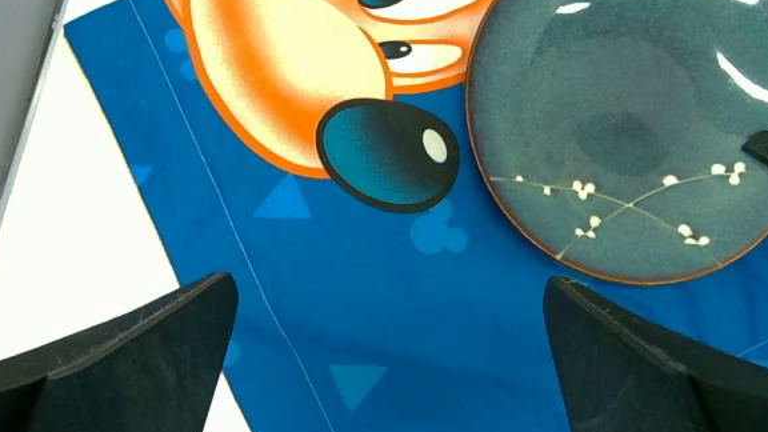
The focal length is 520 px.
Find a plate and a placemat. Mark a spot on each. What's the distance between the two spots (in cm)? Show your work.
Plate: pixel (638, 98), depth ~ 32.2 cm
Placemat: pixel (390, 364), depth ~ 31.7 cm
Gap in the image plane ~ 22.5 cm
Depth gap = 32.2 - 31.7 = 0.5 cm
Straight-line distance = sqrt(gap in the image plane**2 + depth gap**2) = sqrt(22.5**2 + 0.5**2) = 22.5 cm
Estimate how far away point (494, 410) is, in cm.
31.8
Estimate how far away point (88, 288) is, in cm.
31.5
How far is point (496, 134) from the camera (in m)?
0.310
